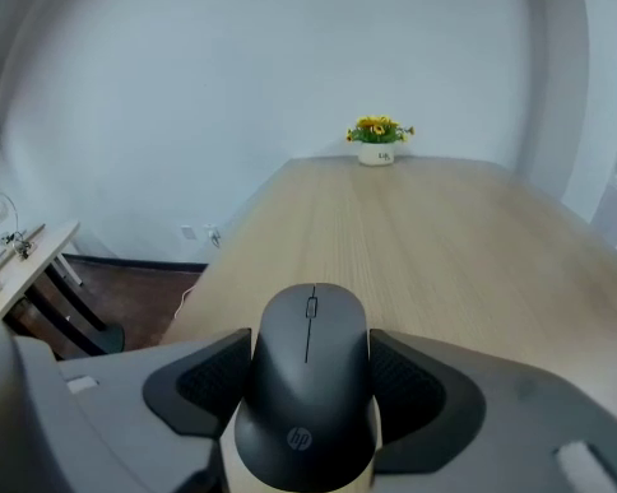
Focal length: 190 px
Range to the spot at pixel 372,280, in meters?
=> 0.236 m.
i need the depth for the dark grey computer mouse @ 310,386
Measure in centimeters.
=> 7.4 cm.
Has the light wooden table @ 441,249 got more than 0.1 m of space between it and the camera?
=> Yes.
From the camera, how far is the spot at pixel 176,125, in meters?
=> 0.749 m.
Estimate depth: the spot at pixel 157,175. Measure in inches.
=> 36.3 in.
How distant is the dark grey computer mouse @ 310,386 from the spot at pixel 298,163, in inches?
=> 29.9 in.
